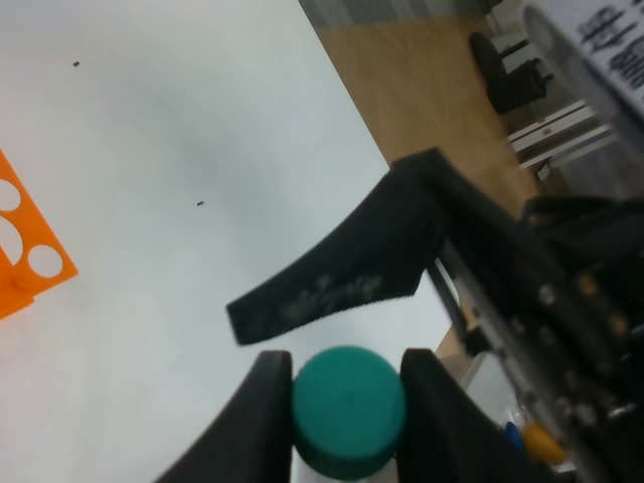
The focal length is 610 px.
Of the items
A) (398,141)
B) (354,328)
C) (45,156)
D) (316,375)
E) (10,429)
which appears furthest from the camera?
(398,141)

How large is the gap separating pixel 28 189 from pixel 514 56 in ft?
13.16

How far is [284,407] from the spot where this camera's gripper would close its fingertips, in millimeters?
21

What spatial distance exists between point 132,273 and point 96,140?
9.4 cm

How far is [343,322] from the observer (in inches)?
21.60

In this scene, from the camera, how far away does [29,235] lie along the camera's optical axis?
27.7 centimetres

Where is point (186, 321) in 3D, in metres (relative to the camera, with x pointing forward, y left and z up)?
(0.411, 0.095, -0.051)

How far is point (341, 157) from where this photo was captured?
2.157 feet

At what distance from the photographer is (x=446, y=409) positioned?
9.5 centimetres

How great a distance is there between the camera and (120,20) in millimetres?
467

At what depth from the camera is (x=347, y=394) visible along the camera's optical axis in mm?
106

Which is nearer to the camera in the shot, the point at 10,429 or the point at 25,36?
the point at 10,429

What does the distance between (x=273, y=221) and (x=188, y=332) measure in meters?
0.15

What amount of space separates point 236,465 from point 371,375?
0.03m

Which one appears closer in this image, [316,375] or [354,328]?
[316,375]

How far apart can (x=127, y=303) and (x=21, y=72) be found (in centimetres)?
15.7

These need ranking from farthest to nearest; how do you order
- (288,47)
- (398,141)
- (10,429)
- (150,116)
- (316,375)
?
(398,141), (288,47), (150,116), (10,429), (316,375)

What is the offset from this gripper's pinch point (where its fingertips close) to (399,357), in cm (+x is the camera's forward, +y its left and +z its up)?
(47.6, -6.8, -8.0)

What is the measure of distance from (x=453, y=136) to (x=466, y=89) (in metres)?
0.60

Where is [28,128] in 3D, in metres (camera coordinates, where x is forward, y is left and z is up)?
(0.372, 0.180, 0.071)

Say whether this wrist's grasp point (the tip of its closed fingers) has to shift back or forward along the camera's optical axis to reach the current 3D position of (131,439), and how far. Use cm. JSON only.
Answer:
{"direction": "forward", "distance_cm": 22.6}

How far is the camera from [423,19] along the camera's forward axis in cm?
342.1

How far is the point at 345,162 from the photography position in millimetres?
659

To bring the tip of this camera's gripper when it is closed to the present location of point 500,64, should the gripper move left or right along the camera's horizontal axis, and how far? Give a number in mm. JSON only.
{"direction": "right", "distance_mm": 1092}

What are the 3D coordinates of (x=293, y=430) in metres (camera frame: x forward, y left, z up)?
(0.106, 0.006, -0.032)

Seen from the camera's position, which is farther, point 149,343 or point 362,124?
point 362,124

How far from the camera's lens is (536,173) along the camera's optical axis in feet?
13.31
